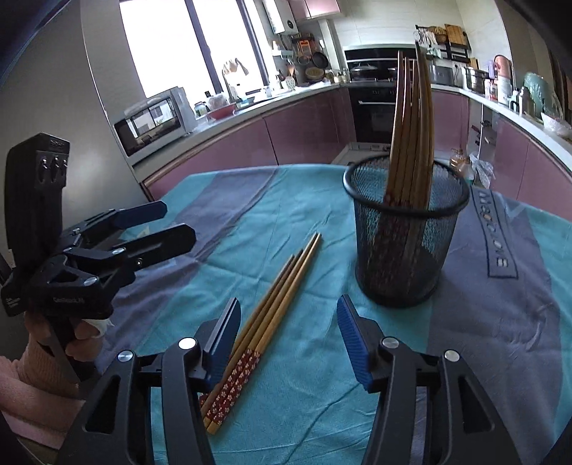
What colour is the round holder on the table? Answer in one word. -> Black
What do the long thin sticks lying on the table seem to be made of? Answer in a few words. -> They look like wood.
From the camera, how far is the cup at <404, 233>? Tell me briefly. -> 114 millimeters or so.
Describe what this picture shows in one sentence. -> Black gripper parts reach over a cloth-covered table in a kitchen, where some wooden chopsticks lie beside a mesh holder with more sticks standing in it.
